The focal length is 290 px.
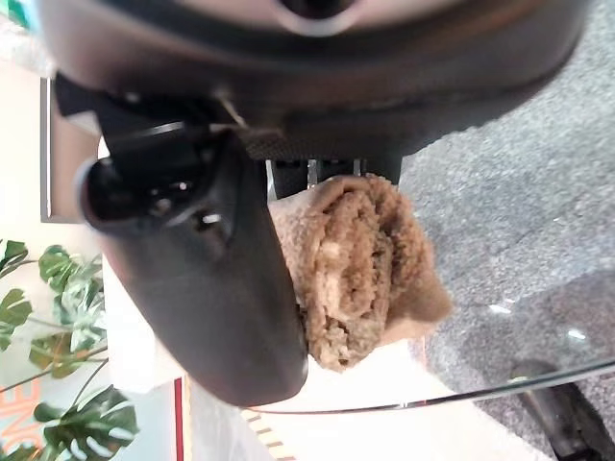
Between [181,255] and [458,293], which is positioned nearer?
[181,255]

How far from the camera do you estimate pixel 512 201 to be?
41.2 centimetres

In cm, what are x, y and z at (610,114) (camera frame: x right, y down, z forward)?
(36.1, -14.5, 33.6)

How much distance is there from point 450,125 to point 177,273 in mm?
66

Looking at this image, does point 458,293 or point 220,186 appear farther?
point 458,293

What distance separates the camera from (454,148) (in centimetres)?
47.2

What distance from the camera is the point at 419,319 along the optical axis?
85 millimetres

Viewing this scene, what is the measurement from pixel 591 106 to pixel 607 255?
18.3cm

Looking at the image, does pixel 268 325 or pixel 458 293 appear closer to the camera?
pixel 268 325

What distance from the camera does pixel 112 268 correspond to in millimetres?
61

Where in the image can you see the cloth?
(361, 269)

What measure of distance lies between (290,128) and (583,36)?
19.65 inches

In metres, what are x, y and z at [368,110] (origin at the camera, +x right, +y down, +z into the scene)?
(0.012, -0.025, 0.058)

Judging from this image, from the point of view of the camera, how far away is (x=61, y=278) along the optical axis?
43.46 inches

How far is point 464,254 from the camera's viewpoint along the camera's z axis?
46.3cm

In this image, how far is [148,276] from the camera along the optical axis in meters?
0.062

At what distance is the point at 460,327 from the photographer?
1.555ft

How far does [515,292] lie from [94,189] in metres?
0.501
